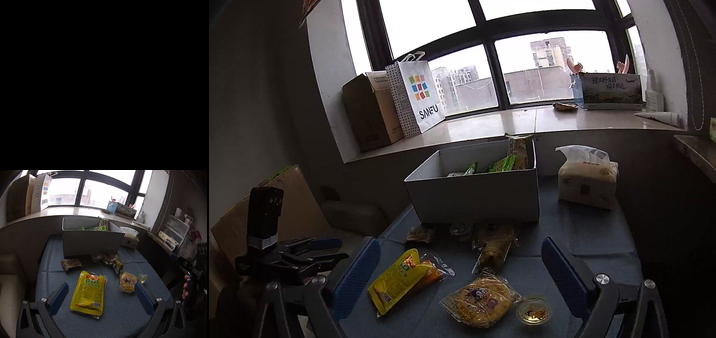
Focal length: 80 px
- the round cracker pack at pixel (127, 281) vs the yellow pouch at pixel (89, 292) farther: round cracker pack
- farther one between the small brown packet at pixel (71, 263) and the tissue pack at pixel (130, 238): tissue pack
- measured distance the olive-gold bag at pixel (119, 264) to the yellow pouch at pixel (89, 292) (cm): 16.5
